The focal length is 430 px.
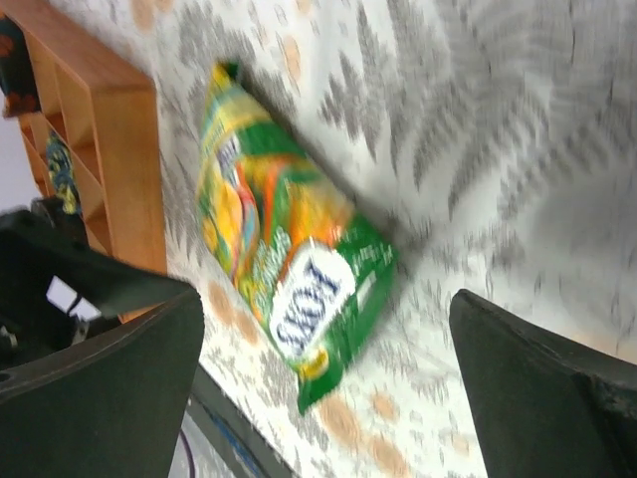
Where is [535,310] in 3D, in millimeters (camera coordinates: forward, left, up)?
(153, -79, -26)

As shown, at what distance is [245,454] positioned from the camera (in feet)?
1.422

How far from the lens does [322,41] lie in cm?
19.3

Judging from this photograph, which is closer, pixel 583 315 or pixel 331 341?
pixel 583 315

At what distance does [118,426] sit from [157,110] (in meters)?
0.309

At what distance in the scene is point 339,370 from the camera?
0.222 metres

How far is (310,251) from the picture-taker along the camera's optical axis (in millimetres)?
205

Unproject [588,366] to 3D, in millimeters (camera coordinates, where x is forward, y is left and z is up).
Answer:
(76, -49, -23)

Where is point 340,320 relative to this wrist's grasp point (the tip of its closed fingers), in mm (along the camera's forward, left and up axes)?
(58, -8, -19)

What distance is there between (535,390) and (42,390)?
0.089 meters

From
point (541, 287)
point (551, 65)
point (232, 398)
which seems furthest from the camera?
point (232, 398)

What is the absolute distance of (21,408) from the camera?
62 mm

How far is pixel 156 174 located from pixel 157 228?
57mm

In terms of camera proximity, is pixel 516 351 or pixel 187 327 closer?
pixel 516 351

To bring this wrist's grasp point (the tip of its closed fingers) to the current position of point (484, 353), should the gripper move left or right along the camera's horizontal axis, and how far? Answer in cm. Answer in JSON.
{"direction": "right", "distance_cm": 4.2}

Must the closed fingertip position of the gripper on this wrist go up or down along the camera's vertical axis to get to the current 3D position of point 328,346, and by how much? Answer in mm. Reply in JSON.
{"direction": "down", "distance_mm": 35}

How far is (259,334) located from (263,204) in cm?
14.4

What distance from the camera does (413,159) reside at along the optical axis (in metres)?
0.175

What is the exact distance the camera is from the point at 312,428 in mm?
311

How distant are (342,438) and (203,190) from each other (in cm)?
18.6

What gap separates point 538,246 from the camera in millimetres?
145

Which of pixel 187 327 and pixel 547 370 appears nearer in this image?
pixel 547 370

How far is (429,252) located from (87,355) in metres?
0.135

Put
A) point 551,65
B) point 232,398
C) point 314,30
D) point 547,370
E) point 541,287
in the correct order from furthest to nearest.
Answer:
point 232,398 → point 314,30 → point 541,287 → point 551,65 → point 547,370

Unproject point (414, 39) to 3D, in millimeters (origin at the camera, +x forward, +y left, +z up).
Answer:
(158, -36, 74)

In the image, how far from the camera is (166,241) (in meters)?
0.425

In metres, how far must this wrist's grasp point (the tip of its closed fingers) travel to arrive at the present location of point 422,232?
0.058
